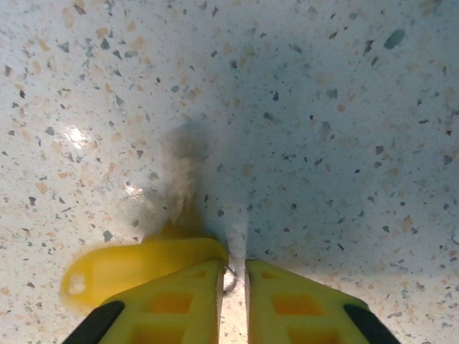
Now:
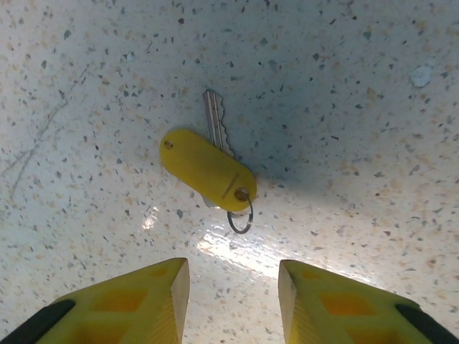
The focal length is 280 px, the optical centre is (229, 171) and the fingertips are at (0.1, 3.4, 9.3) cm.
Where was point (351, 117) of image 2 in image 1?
[371, 236]
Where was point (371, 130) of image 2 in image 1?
[382, 258]
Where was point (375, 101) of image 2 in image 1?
[405, 232]
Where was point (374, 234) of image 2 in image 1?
out of view
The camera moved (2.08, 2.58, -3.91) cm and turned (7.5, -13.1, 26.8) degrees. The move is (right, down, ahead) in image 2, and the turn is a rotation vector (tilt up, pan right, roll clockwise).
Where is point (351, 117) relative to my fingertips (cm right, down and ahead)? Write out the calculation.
Same point in image 1: (371, 236)
Lens distortion: small
Corrected for the turn = (371, 236) rotated by (-7.5, 13.1, -26.8) degrees = (495, 186)
Parallax in x = 495 - 351 = 144 px
Pixels from centre = 495 - 229 = 266 px
Depth = (focal length * move right - pixels from centre * move ahead) / parallax = (280 * 2.08 - 266 * (-3.91)) / 144 = (582.4 - (-1040.06)) / 144 = 1622.46 / 144 = 11.3 cm
Right of the camera = (x - centre x) * depth / focal length = (351 - 229) * 11.3 / 280 = 4.9 cm
Down from the camera = (y - centre y) * depth / focal length = (117 - 171) * 11.3 / 280 = -2.2 cm
Offset = (right, down, depth) - fingertips = (4.9, -2.2, 11.3) - (0.1, 3.4, 9.3) = (4.8, -5.6, 2.0) cm
If I closed now, would that point be between the fingertips? no
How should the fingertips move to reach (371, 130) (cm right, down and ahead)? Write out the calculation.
Same point in image 1: (382, 258)
Lens distortion: small
Corrected for the turn = (382, 258) rotated by (-7.5, 13.1, -26.8) degrees = (525, 204)
Parallax in x = 525 - 371 = 154 px
Pixels from centre = 525 - 229 = 296 px
Depth = (focal length * move right - pixels from centre * move ahead) / parallax = (280 * 2.08 - 296 * (-3.91)) / 154 = (582.4 - (-1157.36)) / 154 = 1739.76 / 154 = 11.3 cm
Right of the camera = (x - centre x) * depth / focal length = (371 - 229) * 11.3 / 280 = 5.7 cm
Down from the camera = (y - centre y) * depth / focal length = (130 - 171) * 11.3 / 280 = -1.7 cm
Offset = (right, down, depth) - fingertips = (5.7, -1.7, 11.3) - (0.1, 3.4, 9.3) = (5.6, -5.1, 2.0) cm
If I closed now, would that point be between the fingertips? no
